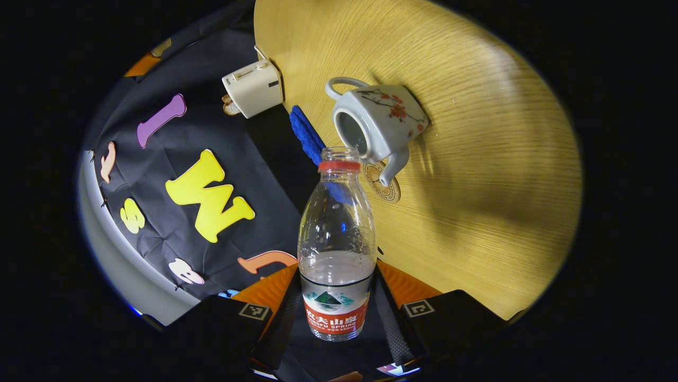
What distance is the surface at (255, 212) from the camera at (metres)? 0.577 m
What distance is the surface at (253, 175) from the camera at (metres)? 0.545 m
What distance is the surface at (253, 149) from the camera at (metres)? 0.525 m
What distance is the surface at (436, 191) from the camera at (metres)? 0.155 m
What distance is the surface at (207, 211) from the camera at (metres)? 0.517 m
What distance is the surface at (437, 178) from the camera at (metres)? 0.144 m
